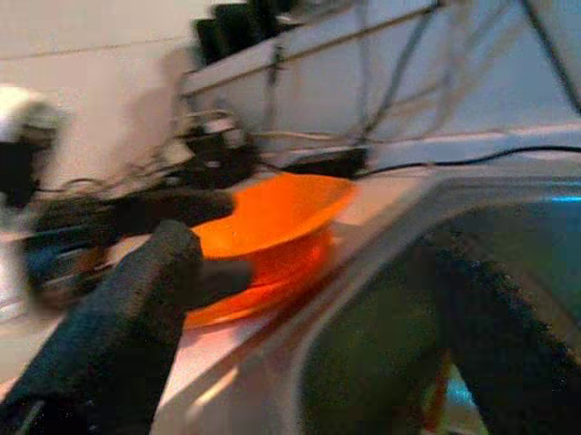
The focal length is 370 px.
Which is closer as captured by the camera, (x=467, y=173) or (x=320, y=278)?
(x=320, y=278)

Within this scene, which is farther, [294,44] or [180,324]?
[294,44]

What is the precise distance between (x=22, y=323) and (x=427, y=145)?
19.54 inches

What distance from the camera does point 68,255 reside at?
0.175 meters

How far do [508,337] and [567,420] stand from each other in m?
0.015

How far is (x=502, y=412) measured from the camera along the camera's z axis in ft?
0.229

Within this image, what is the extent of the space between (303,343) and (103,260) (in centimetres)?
14.9

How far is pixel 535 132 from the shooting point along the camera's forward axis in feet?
1.375

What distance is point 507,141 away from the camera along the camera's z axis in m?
0.445

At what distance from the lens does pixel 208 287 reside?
19.8 centimetres

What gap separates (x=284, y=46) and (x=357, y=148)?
20.6 centimetres

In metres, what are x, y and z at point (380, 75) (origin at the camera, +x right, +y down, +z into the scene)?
(0.130, -0.195, 0.501)

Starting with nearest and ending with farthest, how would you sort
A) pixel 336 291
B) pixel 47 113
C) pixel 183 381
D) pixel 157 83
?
pixel 47 113
pixel 183 381
pixel 336 291
pixel 157 83

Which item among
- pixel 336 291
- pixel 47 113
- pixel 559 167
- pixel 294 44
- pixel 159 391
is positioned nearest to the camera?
pixel 159 391

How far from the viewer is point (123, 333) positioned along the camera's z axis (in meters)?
0.062

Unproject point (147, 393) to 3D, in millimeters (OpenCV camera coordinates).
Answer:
(-26, 34, 69)

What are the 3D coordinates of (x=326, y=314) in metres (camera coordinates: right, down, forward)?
(0.031, 0.079, 0.289)

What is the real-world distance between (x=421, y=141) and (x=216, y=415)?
44.2 cm

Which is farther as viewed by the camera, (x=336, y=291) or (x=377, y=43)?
(x=377, y=43)

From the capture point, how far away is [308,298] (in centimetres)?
30.8

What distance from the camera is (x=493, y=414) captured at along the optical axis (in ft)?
0.236

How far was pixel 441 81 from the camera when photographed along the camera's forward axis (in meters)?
0.456

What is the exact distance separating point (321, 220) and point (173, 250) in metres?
0.204
